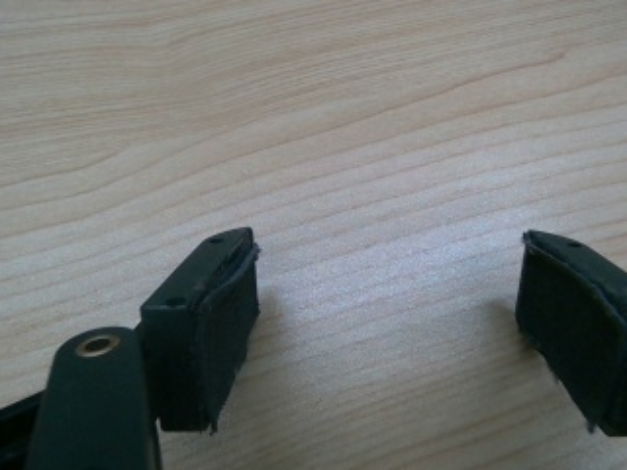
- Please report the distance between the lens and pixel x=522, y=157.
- 13.2 centimeters
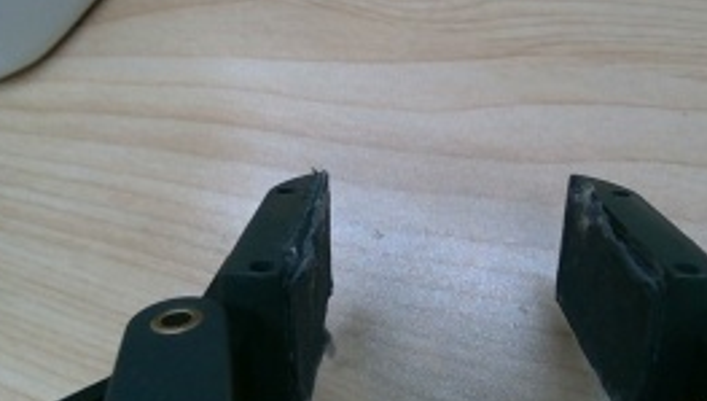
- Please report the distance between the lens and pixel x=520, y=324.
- 11.0 centimeters
